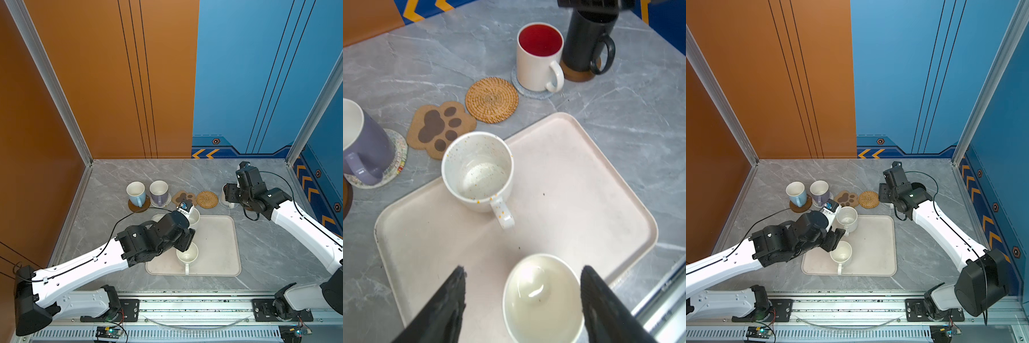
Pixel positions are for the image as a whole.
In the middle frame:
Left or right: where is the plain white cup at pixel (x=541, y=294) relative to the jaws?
right
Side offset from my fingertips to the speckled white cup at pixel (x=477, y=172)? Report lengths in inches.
left: 3.0 inches
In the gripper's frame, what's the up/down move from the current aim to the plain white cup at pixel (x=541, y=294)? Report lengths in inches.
down: 7.2 inches
